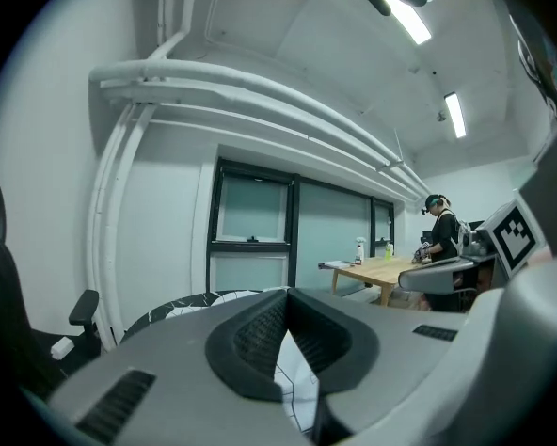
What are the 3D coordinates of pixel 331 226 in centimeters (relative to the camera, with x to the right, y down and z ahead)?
(74.2, 5.0, 191.0)

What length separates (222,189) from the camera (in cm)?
136.8

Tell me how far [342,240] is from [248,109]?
1.950 metres

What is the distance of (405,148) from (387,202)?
1661 mm

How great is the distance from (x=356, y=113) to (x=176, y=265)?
10.026 feet

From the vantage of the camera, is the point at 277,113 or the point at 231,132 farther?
the point at 231,132

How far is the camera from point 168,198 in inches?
35.42

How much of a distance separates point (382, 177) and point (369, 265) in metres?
1.566

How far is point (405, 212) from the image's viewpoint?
2447mm

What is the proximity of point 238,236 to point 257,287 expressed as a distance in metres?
0.595

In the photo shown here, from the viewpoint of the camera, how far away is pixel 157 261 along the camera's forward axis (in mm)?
846

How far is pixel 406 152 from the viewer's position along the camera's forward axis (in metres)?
2.612

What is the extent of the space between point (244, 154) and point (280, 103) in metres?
0.557

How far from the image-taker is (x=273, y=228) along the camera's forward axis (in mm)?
1592

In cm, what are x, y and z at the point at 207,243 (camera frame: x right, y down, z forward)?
(-65.9, 19.1, 124.6)

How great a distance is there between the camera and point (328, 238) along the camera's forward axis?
187.5 cm

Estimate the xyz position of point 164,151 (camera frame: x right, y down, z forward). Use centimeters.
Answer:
(-91.0, -55.0, 87.7)

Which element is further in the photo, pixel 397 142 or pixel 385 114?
pixel 397 142

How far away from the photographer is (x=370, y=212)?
7.701 ft

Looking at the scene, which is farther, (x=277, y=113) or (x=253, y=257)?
(x=253, y=257)

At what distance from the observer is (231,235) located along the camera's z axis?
140.9 cm

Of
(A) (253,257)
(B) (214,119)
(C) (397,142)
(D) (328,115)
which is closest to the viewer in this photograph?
(D) (328,115)

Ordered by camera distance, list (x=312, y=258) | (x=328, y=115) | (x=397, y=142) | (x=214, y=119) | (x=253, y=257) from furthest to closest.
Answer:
(x=397, y=142) → (x=312, y=258) → (x=253, y=257) → (x=214, y=119) → (x=328, y=115)
